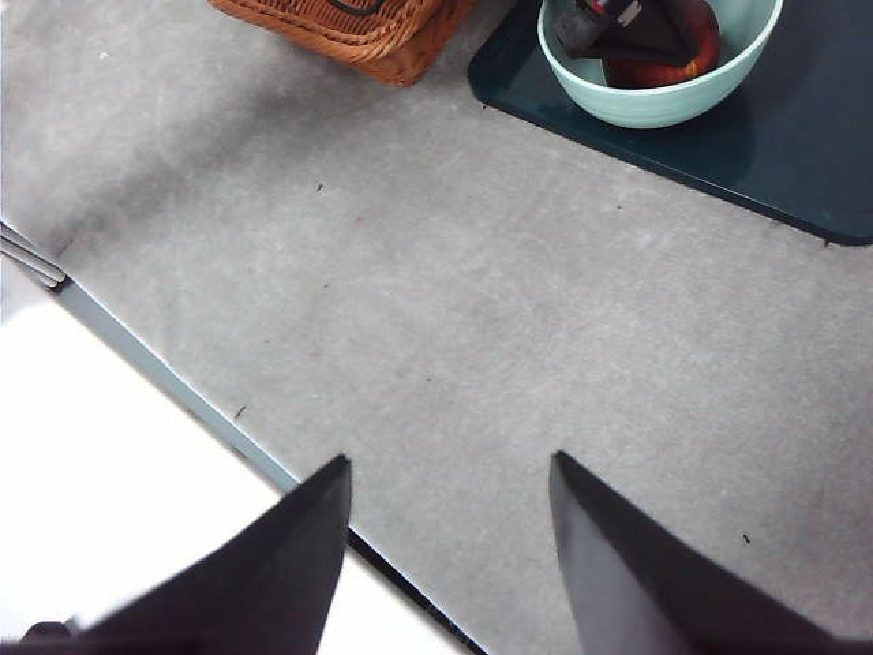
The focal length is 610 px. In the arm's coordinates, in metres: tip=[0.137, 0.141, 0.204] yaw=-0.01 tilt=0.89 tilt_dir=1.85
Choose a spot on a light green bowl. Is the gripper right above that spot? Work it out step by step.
Light green bowl: pixel (669, 105)
Going straight down, the gripper lands at: (582, 565)
Gap right in the picture ≈ 0.069 m
Gap up in the picture ≈ 0.207 m
Picture right, in the arm's axes = (cos(yaw), sin(yaw)) = (cos(-0.01), sin(-0.01)) = (1.000, -0.010)
Picture up, in the arm's axes = (-sin(yaw), cos(yaw)) = (0.010, 1.000)
Move = gap right × picture right + gap up × picture up = 0.069 × (1.000, -0.010) + 0.207 × (0.010, 1.000) = (0.071, 0.206) m
Goal = tip + move = (0.137, 0.141) + (0.071, 0.206) = (0.208, 0.347) m
Distance to move = √(0.071² + 0.206²) = 0.218 m
Lined up (within 0.02 m)? 0.218 ≥ 0.02, so no
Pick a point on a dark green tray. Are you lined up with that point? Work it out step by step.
Dark green tray: pixel (783, 149)
Going straight down, the gripper lands at: (582, 565)
Gap right in the picture ≈ 0.125 m
Gap up in the picture ≈ 0.203 m
Picture right, in the arm's axes = (cos(yaw), sin(yaw)) = (cos(-0.01), sin(-0.01)) = (1.000, -0.010)
Picture up, in the arm's axes = (-sin(yaw), cos(yaw)) = (0.010, 1.000)
Move = gap right × picture right + gap up × picture up = 0.125 × (1.000, -0.010) + 0.203 × (0.010, 1.000) = (0.127, 0.202) m
Goal = tip + move = (0.137, 0.141) + (0.127, 0.202) = (0.264, 0.343) m
Distance to move = √(0.127² + 0.202²) = 0.239 m
Lined up (within 0.02 m)? 0.239 ≥ 0.02, so no
